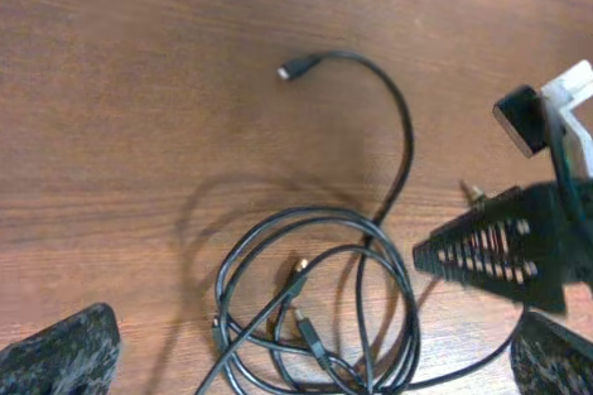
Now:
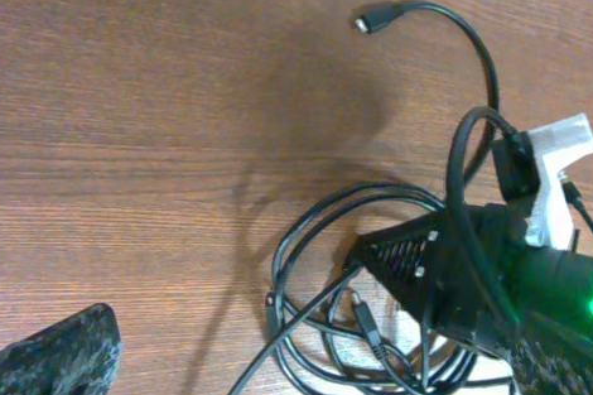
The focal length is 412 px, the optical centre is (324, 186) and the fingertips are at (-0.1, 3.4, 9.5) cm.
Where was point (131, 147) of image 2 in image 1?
[77, 193]
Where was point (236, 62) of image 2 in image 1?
[172, 112]
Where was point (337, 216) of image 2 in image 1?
[275, 240]
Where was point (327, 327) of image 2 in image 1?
[274, 344]
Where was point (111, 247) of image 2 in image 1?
[61, 288]
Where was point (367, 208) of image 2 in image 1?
[303, 232]
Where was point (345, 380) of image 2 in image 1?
[295, 394]
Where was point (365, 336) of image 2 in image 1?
[310, 350]
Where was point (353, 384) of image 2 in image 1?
out of view
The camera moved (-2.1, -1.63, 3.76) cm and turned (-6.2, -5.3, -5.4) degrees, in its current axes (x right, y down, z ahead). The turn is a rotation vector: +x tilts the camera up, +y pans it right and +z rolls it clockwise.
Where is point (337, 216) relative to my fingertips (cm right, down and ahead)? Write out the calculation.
In image 1: (275, 240)
Lens distortion: small
With the camera's turn undone = (275, 240) rotated by (6.2, 5.3, 5.4) degrees = (311, 192)
Parallax in x = 311 − 337 = -26 px
Pixels from centre = 311 − 324 = -13 px
Depth = (focal length × move right − pixels from centre × move ahead) ÷ parallax = (412 × (-2.1) − (-13) × 3.76) ÷ (-26) = (-865.2 − (-48.88)) ÷ (-26) = -816.32 ÷ (-26) = 31.4 cm
Right of the camera = (x − centre x) × depth ÷ focal length = (337 − 324) × 31.4 ÷ 412 = 1.0 cm
Down from the camera = (y − centre y) × depth ÷ focal length = (216 − 186) × 31.4 ÷ 412 = 2.3 cm
Offset = (right, down, depth) − fingertips = (1.0, 2.3, 31.4) − (-0.1, 3.4, 9.5) = (1.1, -1.1, 21.9) cm
Between the fingers? no
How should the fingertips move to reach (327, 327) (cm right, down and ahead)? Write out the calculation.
In image 1: (274, 344)
Lens distortion: small
With the camera's turn undone = (274, 344) rotated by (6.2, 5.3, 5.4) degrees = (301, 290)
Parallax in y = 290 − 327 = -37 px
Pixels from centre = 290 − 186 = 104 px
Depth = (focal length × move down − pixels from centre × move ahead) ÷ parallax = (412 × (-1.63) − 104 × 3.76) ÷ (-37) = (-671.56 − 391.04) ÷ (-37) = -1062.6 ÷ (-37) = 28.7 cm
Right of the camera = (x − centre x) × depth ÷ focal length = (327 − 324) × 28.7 ÷ 412 = 0.2 cm
Down from the camera = (y − centre y) × depth ÷ focal length = (327 − 186) × 28.7 ÷ 412 = 9.8 cm
Offset = (right, down, depth) − fingertips = (0.2, 9.8, 28.7) − (-0.1, 3.4, 9.5) = (0.3, 6.4, 19.2) cm
Between the fingers? no
